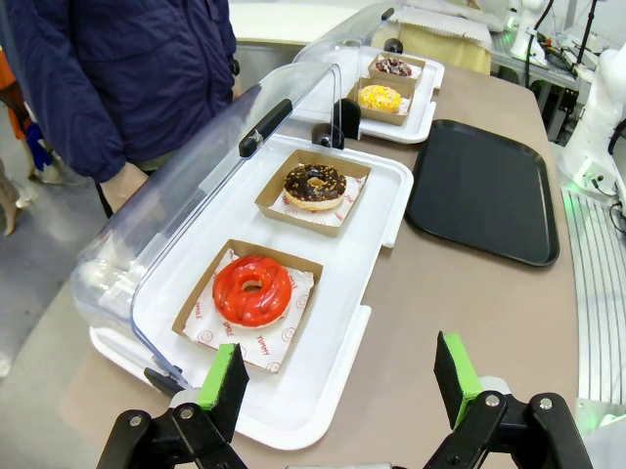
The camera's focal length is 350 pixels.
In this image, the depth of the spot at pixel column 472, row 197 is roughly 55cm.
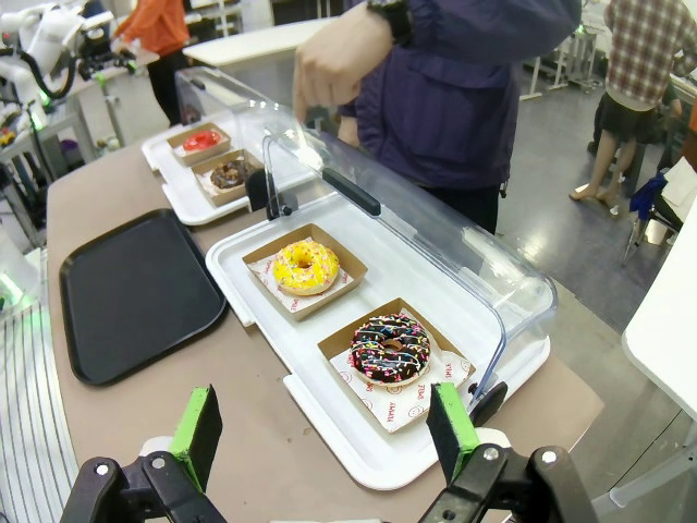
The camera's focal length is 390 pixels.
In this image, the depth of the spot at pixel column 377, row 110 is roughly 79cm.
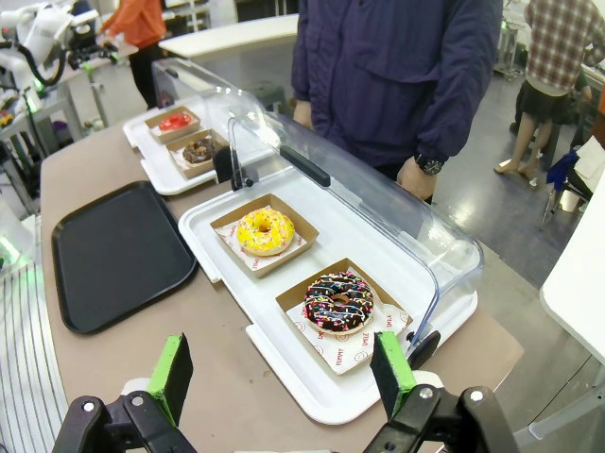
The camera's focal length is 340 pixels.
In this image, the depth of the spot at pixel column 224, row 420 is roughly 37cm.
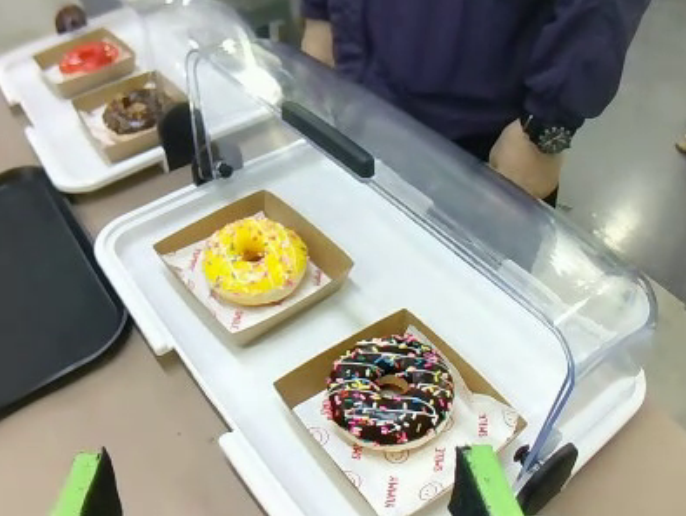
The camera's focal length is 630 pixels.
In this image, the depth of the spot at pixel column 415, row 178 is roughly 39cm.
